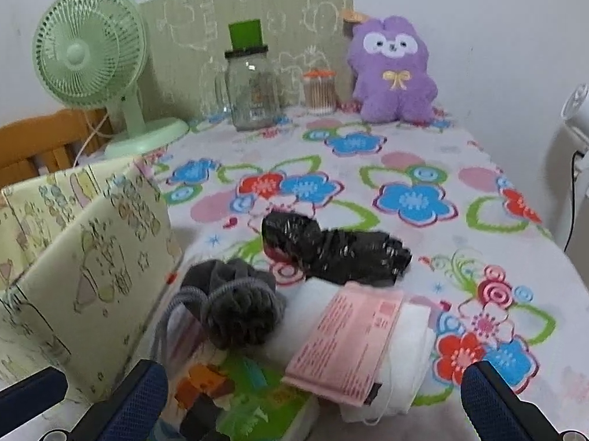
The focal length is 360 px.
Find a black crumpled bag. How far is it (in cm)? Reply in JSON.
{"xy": [334, 247], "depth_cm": 24.5}
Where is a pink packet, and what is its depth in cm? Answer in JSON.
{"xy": [351, 341], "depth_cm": 17.4}
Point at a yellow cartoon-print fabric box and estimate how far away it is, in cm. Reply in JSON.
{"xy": [44, 282], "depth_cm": 14.0}
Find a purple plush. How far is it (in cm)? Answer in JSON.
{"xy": [395, 68], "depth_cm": 49.7}
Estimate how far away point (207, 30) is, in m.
0.574
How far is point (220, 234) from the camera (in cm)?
32.1
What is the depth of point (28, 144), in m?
0.677
